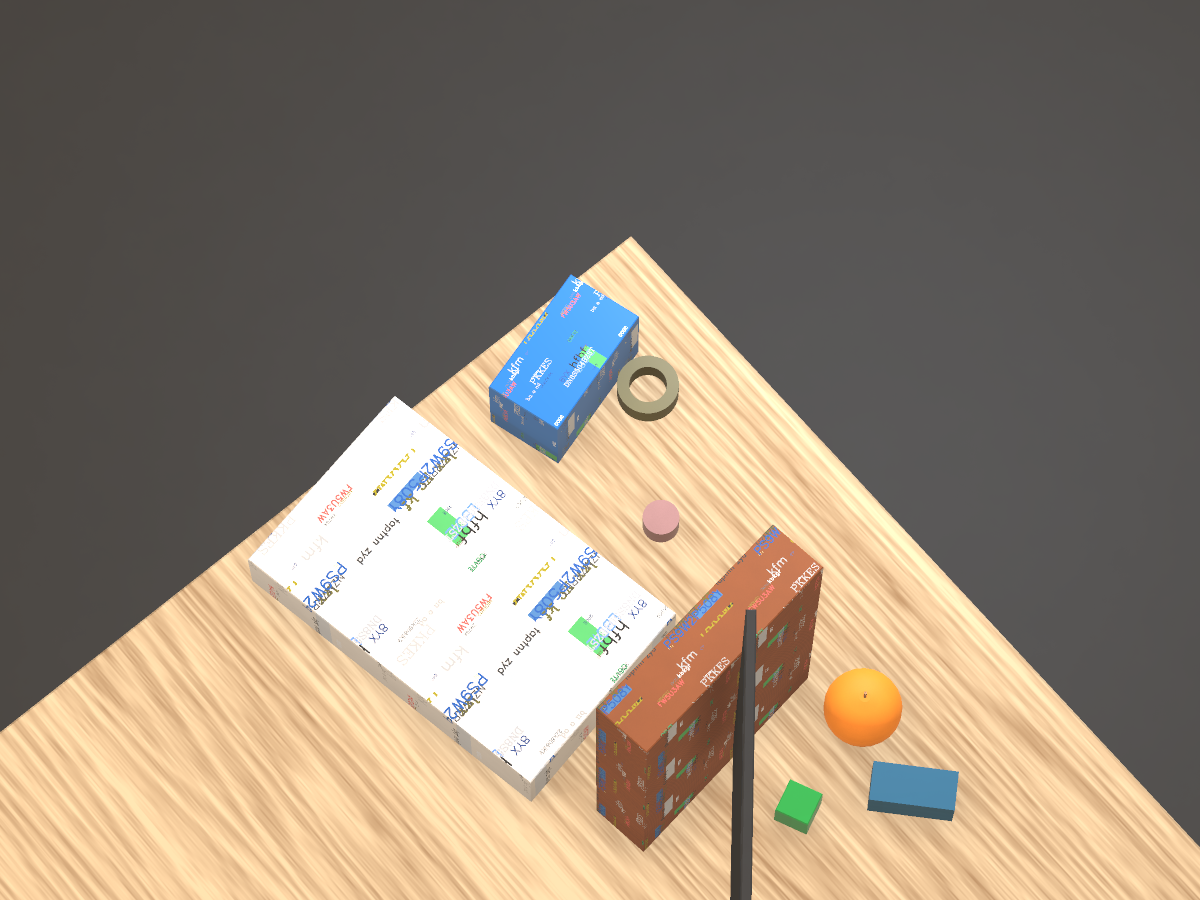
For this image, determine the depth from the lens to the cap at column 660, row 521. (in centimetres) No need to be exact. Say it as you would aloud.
Three hundred seventy-five centimetres.
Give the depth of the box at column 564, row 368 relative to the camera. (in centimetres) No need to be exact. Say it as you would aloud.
Three hundred seventy-three centimetres.
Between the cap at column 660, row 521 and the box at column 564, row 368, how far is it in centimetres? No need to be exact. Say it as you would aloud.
Fifteen centimetres.
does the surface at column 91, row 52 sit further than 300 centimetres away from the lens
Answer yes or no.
Yes.
